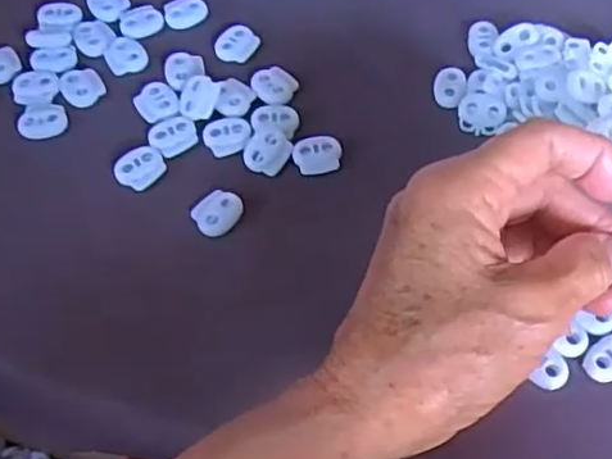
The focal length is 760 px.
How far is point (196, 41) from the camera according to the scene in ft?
1.279

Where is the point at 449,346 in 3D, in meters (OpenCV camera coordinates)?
(0.042, 0.034, 0.217)

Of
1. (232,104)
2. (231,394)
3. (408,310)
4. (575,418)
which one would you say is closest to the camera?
(408,310)

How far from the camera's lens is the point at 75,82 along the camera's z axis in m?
0.381

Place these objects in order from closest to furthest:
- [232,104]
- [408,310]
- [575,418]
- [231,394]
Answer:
[408,310], [575,418], [231,394], [232,104]

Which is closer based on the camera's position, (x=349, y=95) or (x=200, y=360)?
(x=200, y=360)

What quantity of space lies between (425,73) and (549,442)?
18.6 centimetres

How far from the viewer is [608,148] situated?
253 mm

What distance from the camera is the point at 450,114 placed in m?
0.359

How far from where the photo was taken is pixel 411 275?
22.8 cm

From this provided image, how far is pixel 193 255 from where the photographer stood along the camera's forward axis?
0.336 m

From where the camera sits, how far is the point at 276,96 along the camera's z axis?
1.211ft

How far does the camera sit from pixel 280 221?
1.117ft

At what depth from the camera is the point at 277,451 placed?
0.709 feet

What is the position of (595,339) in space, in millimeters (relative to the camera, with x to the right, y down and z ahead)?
(116, 44, 298)

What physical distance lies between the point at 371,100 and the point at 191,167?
0.302ft

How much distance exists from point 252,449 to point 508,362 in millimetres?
79

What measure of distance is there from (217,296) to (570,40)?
0.208 meters

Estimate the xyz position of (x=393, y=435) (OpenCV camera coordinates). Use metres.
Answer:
(0.025, 0.060, 0.219)

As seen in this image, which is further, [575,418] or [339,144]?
[339,144]

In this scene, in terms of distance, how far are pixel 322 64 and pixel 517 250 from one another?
0.155 m

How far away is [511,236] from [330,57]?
153 millimetres

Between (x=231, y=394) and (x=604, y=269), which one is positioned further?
(x=231, y=394)
